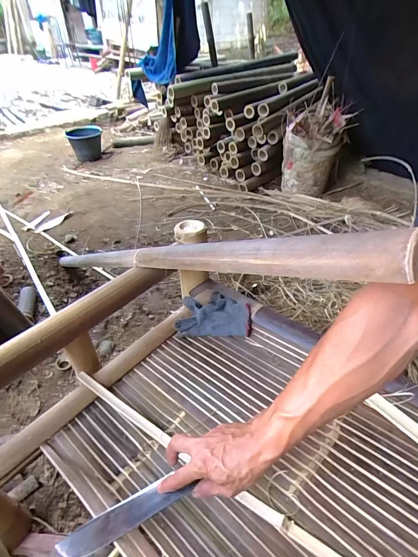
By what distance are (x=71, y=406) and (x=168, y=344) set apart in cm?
22.3

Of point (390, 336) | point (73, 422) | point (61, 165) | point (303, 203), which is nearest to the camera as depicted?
point (390, 336)

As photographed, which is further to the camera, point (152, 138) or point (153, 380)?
point (152, 138)

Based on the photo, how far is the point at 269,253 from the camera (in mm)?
361

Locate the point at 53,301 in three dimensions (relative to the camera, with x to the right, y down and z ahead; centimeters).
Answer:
(-60.8, 8.9, 129.6)

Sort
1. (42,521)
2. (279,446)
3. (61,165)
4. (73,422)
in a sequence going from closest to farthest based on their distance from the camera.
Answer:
(279,446), (73,422), (42,521), (61,165)

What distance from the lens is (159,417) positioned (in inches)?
23.06

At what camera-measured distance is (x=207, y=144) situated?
84.29 inches

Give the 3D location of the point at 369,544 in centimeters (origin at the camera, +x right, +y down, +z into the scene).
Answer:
(20.9, 34.6, 43.1)

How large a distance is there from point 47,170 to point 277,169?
62.87 inches

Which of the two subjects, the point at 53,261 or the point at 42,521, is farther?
the point at 53,261

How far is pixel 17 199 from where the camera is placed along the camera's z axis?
201.3 cm

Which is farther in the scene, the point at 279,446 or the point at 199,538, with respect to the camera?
the point at 199,538

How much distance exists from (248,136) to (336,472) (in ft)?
6.030

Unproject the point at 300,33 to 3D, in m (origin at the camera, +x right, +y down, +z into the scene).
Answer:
(0.504, -1.349, 1.821)

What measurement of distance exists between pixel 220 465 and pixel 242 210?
161.4 centimetres

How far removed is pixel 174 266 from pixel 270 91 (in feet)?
6.411

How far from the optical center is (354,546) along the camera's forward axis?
429 mm

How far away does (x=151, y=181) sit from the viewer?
7.066ft

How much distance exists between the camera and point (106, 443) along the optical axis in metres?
0.565

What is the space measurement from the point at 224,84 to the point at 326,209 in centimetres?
106.4

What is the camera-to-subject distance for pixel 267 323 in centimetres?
75.8

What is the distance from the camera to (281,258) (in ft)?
1.128
